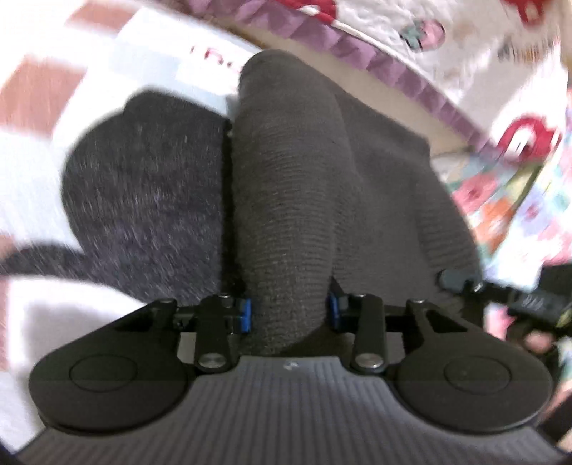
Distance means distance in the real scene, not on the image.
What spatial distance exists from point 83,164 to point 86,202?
2.9 centimetres

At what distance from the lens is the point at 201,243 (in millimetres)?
172

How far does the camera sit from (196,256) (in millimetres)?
166

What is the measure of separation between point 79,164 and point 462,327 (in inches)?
8.54

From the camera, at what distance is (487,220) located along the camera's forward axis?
25.89 inches

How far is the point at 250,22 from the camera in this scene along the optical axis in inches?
11.04

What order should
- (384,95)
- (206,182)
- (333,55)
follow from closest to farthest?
(206,182) < (333,55) < (384,95)

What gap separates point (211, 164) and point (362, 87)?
321 mm

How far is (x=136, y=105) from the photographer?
17.7 centimetres

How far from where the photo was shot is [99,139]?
148 millimetres

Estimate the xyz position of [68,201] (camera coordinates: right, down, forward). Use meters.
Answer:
(-0.132, -0.013, 0.121)

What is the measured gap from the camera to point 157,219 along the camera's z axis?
0.524 feet

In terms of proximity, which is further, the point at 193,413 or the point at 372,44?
the point at 372,44

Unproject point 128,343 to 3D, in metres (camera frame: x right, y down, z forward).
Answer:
(-0.047, 0.035, 0.063)

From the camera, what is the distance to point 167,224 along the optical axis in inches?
6.42

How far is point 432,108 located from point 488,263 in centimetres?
50.7

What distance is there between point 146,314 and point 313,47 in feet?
1.256

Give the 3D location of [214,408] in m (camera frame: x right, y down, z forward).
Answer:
(-0.016, 0.040, 0.046)

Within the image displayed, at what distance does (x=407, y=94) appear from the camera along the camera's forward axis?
15.47 inches

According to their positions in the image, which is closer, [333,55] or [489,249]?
[333,55]

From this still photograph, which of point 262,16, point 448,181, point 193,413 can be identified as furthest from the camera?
point 448,181

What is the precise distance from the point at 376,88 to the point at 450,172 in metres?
0.347

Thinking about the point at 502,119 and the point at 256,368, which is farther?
the point at 502,119
